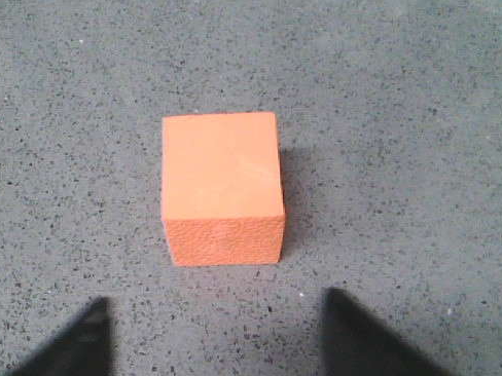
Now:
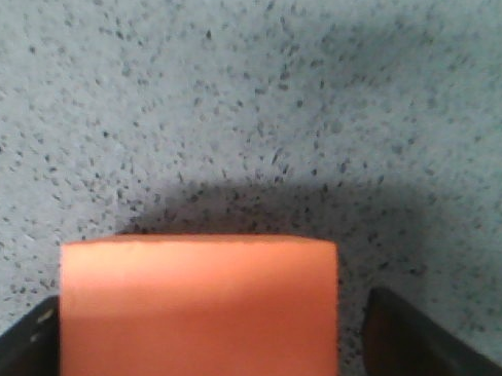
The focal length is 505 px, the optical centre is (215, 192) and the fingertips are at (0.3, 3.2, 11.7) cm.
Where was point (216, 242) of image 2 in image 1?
[225, 115]
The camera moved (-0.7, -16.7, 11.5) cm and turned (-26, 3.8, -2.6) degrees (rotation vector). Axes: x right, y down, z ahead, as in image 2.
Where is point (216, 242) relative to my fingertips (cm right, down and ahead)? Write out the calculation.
Same point in image 1: (225, 115)
Lens distortion: small
With the camera's turn undone = (225, 115) rotated by (26, -3.8, 2.6) degrees = (200, -158)
Parallax in y = -158 − 242 = -400 px
Pixels from centre = -158 − 192 = -350 px
Depth = (focal length × move down − pixels from centre × move ahead) ÷ parallax = (505 × (-16.7) − (-350) × 11.5) ÷ (-400) = (-8433.5 − (-4025)) ÷ (-400) = -4408.5 ÷ (-400) = 11.0 cm
Right of the camera = (x − centre x) × depth ÷ focal length = (216 − 215) × 11.0 ÷ 505 = 0.0 cm
Down from the camera = (y − centre y) × depth ÷ focal length = (242 − 192) × 11.0 ÷ 505 = 1.1 cm
From the fingertips = (right, down, depth) − fingertips = (0.0, 1.1, 11.0) − (0.3, 3.2, 11.7) = (-0.3, -2.1, -0.7) cm
Would the fingertips close on that exact spot? no
